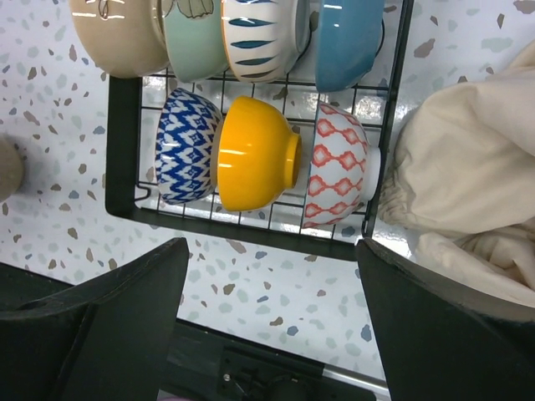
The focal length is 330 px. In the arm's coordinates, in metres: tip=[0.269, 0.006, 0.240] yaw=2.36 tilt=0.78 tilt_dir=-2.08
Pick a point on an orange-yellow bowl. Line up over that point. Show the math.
Orange-yellow bowl: at (259, 156)
Spot straight below the gripper: (310, 209)
Offset right in the image ≈ -0.043 m
Offset up in the image ≈ 0.042 m
Image right, in the arm's axes = (cos(yaw), sin(yaw)) = (cos(2.36), sin(2.36)) = (-0.710, 0.704)
Image up, in the arm's axes = (-sin(yaw), cos(yaw)) = (-0.704, -0.710)
Move = offset right * image right + offset up * image up = -0.043 * (-0.710, 0.704) + 0.042 * (-0.704, -0.710) = (0.001, -0.060) m
Target = tip + move = (0.269, 0.006) + (0.001, -0.060) = (0.270, -0.054) m
Distance to move = sqrt(0.001^2 + (-0.060)^2) = 0.060 m
Lined up before moving (within 0.02 m)? 0.060 >= 0.02, so no
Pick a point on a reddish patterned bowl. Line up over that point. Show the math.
Reddish patterned bowl: at (346, 164)
Spot straight below the gripper: (310, 209)
Offset right in the image ≈ 0.027 m
Offset up in the image ≈ 0.035 m
Image right, in the arm's axes = (cos(yaw), sin(yaw)) = (cos(2.36), sin(2.36)) = (-0.710, 0.704)
Image up, in the arm's axes = (-sin(yaw), cos(yaw)) = (-0.704, -0.710)
Move = offset right * image right + offset up * image up = 0.027 * (-0.710, 0.704) + 0.035 * (-0.704, -0.710) = (-0.044, -0.006) m
Target = tip + move = (0.269, 0.006) + (-0.044, -0.006) = (0.225, 0.000) m
Distance to move = sqrt((-0.044)^2 + (-0.006)^2) = 0.044 m
Lined up before moving (within 0.02 m)? 0.044 >= 0.02, so no
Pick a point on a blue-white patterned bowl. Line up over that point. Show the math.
Blue-white patterned bowl: at (190, 120)
Spot straight below the gripper: (310, 209)
Offset right in the image ≈ -0.107 m
Offset up in the image ≈ 0.073 m
Image right, in the arm's axes = (cos(yaw), sin(yaw)) = (cos(2.36), sin(2.36)) = (-0.710, 0.704)
Image up, in the arm's axes = (-sin(yaw), cos(yaw)) = (-0.704, -0.710)
Move = offset right * image right + offset up * image up = -0.107 * (-0.710, 0.704) + 0.073 * (-0.704, -0.710) = (0.025, -0.127) m
Target = tip + move = (0.269, 0.006) + (0.025, -0.127) = (0.294, -0.121) m
Distance to move = sqrt(0.025^2 + (-0.127)^2) = 0.129 m
Lined up before moving (within 0.02 m)? 0.129 >= 0.02, so no
